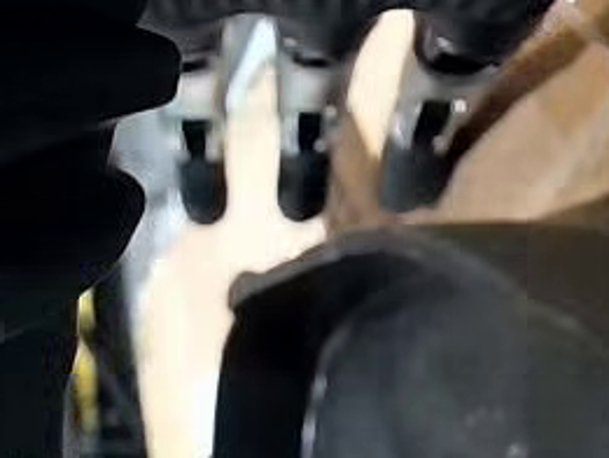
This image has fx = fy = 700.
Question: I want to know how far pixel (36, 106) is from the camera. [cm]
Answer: 4.8 centimeters

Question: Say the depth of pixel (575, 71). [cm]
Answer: 12.8 centimeters

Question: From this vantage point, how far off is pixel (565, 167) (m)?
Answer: 0.131 meters

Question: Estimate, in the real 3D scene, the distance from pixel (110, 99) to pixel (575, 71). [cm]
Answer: 9.6 centimeters

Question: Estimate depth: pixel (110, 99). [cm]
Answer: 5.3 centimeters

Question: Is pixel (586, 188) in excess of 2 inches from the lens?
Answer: yep

